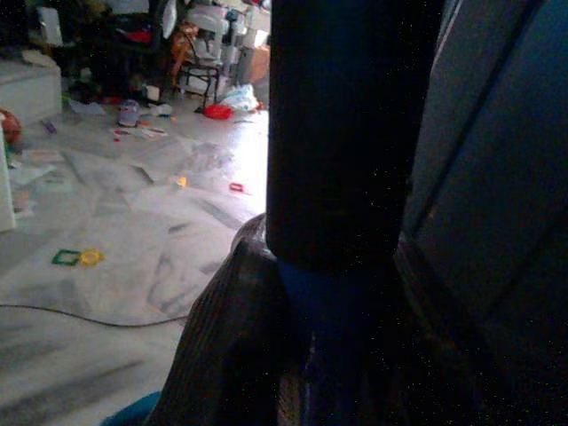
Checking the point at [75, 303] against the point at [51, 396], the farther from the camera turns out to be the point at [75, 303].
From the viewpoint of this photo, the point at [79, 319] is 1058 mm away.
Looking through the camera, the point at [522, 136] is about 387 mm away.
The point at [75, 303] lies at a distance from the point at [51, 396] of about 300 mm.
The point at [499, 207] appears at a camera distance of 421 mm.
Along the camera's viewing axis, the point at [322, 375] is 69 mm out.
